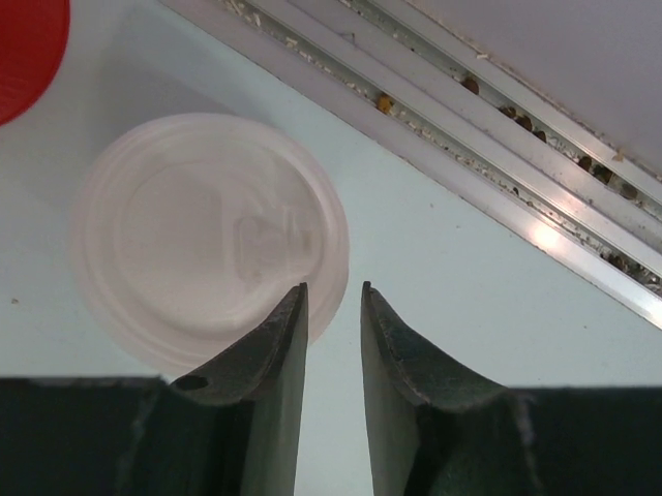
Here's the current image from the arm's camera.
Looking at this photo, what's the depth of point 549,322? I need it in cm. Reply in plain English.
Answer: Point 549,322 lies at roughly 20.6 cm from the camera.
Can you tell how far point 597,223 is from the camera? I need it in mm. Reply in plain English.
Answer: Point 597,223 has a depth from the camera of 219 mm.
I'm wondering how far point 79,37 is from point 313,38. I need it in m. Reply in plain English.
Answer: Between point 313,38 and point 79,37, the distance is 0.098 m.
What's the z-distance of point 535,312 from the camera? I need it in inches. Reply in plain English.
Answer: Along the camera's viewing axis, point 535,312 is 8.1 in out.
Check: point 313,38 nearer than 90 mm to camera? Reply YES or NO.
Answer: NO
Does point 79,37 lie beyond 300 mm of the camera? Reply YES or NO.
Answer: NO
